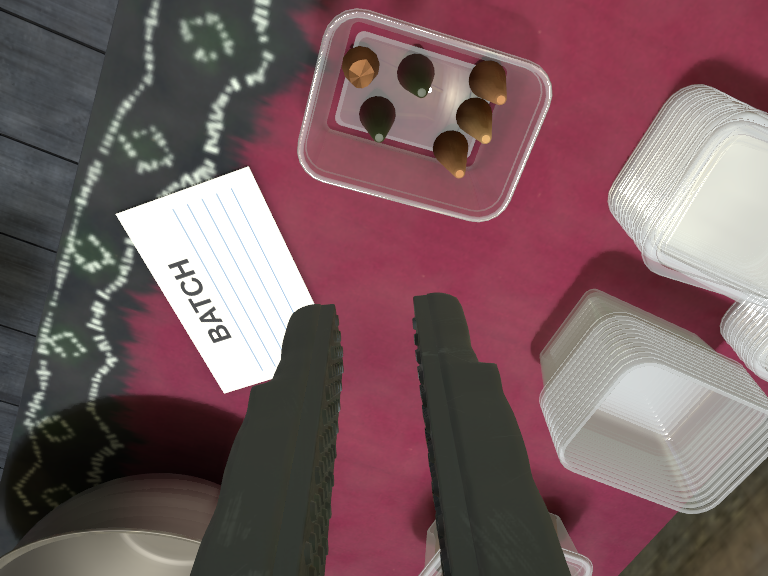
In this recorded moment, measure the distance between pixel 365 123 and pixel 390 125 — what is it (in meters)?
0.01

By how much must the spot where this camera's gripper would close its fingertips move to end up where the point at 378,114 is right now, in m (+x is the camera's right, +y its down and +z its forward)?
(-0.001, -0.090, 0.144)

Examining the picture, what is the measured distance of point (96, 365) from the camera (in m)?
0.41

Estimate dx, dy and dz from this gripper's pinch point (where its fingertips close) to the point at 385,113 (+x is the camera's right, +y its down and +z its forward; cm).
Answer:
(0.2, -9.1, 14.7)

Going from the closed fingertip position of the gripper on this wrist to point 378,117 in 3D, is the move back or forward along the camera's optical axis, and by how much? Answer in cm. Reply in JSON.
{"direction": "forward", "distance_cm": 14.1}

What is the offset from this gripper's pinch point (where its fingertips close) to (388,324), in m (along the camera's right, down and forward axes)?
(0.004, 0.011, 0.228)

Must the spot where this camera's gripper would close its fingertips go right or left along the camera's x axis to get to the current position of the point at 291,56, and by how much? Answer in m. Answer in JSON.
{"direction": "left", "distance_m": 0.042}

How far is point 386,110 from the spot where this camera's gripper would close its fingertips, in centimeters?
17.6

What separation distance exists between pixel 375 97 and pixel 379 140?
37 millimetres

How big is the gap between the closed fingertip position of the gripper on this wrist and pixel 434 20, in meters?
0.20

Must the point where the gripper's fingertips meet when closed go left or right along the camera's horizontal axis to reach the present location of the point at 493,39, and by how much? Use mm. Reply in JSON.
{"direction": "right", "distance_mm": 53}

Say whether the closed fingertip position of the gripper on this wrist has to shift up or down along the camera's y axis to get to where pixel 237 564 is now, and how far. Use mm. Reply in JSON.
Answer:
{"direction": "down", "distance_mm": 25}

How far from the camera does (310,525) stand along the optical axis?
0.319 feet

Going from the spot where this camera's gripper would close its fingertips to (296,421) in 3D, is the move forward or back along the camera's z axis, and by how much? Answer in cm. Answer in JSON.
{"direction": "back", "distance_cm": 5.2}

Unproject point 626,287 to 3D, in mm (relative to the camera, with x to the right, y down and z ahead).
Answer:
(139, 0, 388)

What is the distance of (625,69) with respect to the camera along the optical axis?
0.33 metres

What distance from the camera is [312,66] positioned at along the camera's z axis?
322 millimetres

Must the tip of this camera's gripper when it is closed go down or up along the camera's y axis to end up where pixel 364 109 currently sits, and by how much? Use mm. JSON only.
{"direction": "up", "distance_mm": 95}

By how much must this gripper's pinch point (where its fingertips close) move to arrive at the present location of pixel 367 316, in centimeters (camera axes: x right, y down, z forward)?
(-0.8, 0.6, 22.5)
